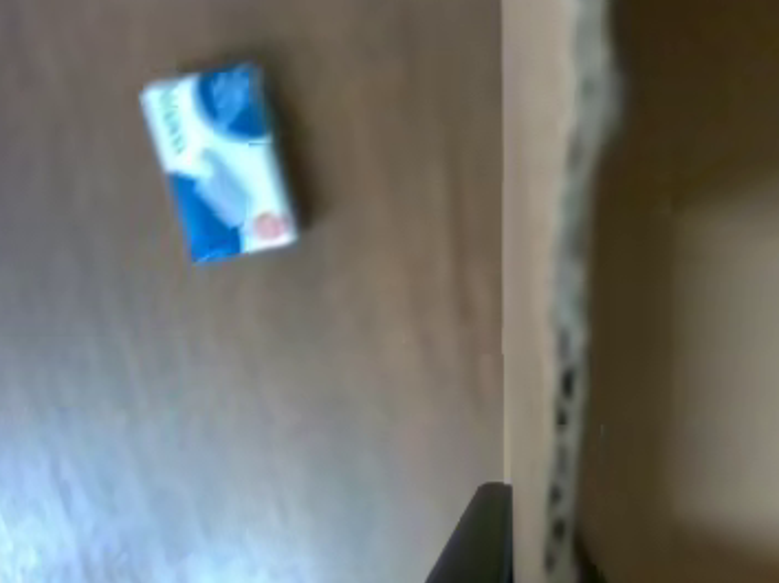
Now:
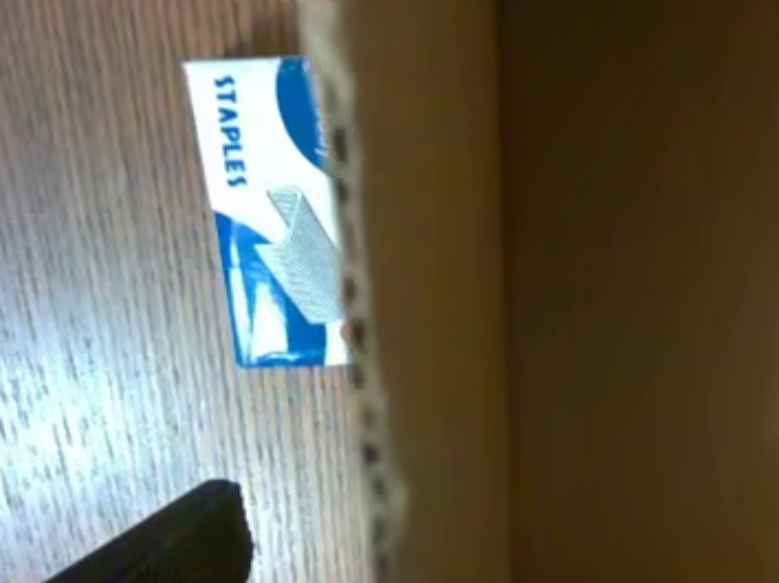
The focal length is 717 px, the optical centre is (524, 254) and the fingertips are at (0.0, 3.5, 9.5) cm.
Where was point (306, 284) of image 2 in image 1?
[224, 205]
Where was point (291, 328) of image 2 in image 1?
[214, 234]
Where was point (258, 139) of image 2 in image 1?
[190, 124]
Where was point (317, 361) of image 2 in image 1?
[235, 252]
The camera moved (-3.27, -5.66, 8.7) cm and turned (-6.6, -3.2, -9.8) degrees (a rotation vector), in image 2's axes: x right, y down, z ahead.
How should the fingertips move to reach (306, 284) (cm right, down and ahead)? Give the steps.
In image 1: (224, 205)
Lens distortion: small
Corrected for the turn = (224, 205) rotated by (6.6, 3.2, 9.8) degrees = (284, 76)
Shift in y = 76 − 284 = -208 px
Pixels from centre = 76 − 254 = -178 px
Depth = (focal length × move down − pixels from centre × move ahead) ÷ shift = (717 × (-5.66) − (-178) × 8.7) ÷ (-208) = (-4058.22 − (-1548.6)) ÷ (-208) = -2509.62 ÷ (-208) = 12.1 cm
Right of the camera = (x − centre x) × depth ÷ focal length = (306 − 524) × 12.1 ÷ 717 = -3.7 cm
Down from the camera = (y − centre y) × depth ÷ focal length = (284 − 254) × 12.1 ÷ 717 = 0.5 cm
Offset = (right, down, depth) − fingertips = (-3.7, 0.5, 12.1) − (0.0, 3.5, 9.5) = (-3.7, -3.0, 2.6) cm
Would closing now pinch that exact spot? no
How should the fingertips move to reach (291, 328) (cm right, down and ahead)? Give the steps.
In image 1: (214, 234)
Lens distortion: small
Corrected for the turn = (214, 234) rotated by (6.6, 3.2, 9.8) degrees = (271, 103)
Shift in y = 103 − 328 = -225 px
Pixels from centre = 103 − 254 = -151 px
Depth = (focal length × move down − pixels from centre × move ahead) ÷ shift = (717 × (-5.66) − (-151) × 8.7) ÷ (-225) = (-4058.22 − (-1313.7)) ÷ (-225) = -2744.52 ÷ (-225) = 12.2 cm
Right of the camera = (x − centre x) × depth ÷ focal length = (291 − 524) × 12.2 ÷ 717 = -4.0 cm
Down from the camera = (y − centre y) × depth ÷ focal length = (328 − 254) × 12.2 ÷ 717 = 1.3 cm
Offset = (right, down, depth) − fingertips = (-4.0, 1.3, 12.2) − (0.0, 3.5, 9.5) = (-4.0, -2.2, 2.7) cm
Would closing now pinch that exact spot? no
